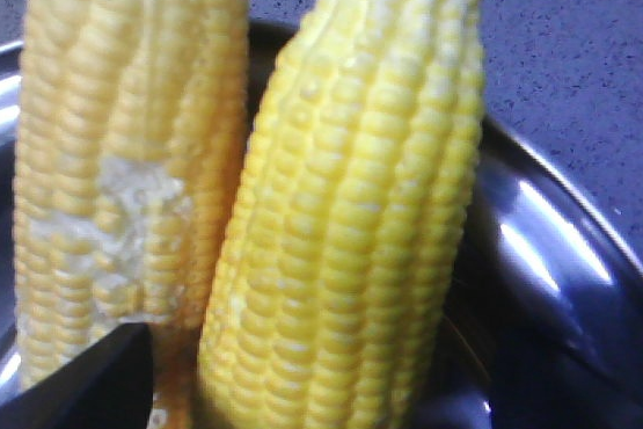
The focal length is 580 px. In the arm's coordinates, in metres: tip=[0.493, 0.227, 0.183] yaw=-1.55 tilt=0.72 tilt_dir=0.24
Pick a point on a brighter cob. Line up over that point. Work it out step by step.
Brighter cob: at (353, 254)
Where the gripper would land: (331, 367)
Error right in the image ≈ 0.008 m
Error up in the image ≈ 0.016 m
Image right, in the arm's axes = (cos(yaw), sin(yaw)) = (cos(-1.55), sin(-1.55)) = (0.021, -1.000)
Image up, in the arm's axes = (-sin(yaw), cos(yaw)) = (1.000, 0.021)
Move = error right × image right + error up × image up = 0.008 × (0.021, -1.000) + 0.016 × (1.000, 0.021) = (0.016, -0.008) m
Target = tip + move = (0.493, 0.227) + (0.016, -0.008) = (0.509, 0.219) m
Length of the move = √(0.016² + (-0.008)²) = 0.018 m
Lined up before the move (within 0.02 m)? 0.018 < 0.02, so yes
